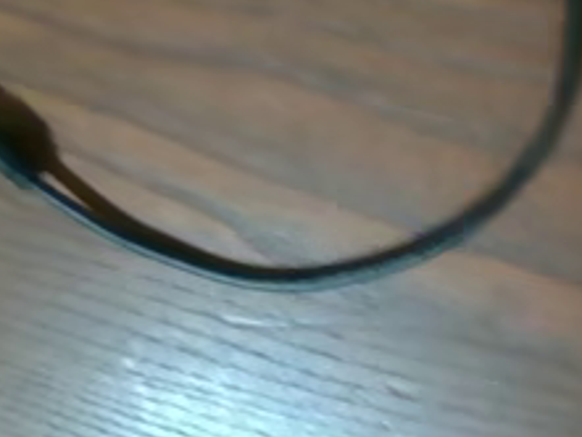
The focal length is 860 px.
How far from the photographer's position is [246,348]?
0.232 meters

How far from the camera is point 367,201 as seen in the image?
22.0 centimetres

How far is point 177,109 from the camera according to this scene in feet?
0.755

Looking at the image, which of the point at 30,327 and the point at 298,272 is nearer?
the point at 298,272

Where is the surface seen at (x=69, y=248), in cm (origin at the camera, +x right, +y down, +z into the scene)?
(-6.4, 0.9, 24.3)

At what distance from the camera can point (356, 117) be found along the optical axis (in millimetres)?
218

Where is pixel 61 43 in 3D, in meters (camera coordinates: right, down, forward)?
(-0.065, -0.049, 0.237)

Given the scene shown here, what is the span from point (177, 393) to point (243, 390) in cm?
2.0

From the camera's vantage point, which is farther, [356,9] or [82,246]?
[82,246]

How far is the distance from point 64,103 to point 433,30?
10.3cm

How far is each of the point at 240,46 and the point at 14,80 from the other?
69mm

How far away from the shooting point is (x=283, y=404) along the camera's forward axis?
23.1 centimetres

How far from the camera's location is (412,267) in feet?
0.718

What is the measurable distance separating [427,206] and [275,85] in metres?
0.050

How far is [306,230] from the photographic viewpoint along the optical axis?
22.5cm

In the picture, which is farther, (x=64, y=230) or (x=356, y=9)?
(x=64, y=230)

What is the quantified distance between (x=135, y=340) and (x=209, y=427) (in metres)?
0.032

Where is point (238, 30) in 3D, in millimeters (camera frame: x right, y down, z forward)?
(-14, -49, 224)

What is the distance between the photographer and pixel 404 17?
21.3cm

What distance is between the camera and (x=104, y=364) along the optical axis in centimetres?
24.4
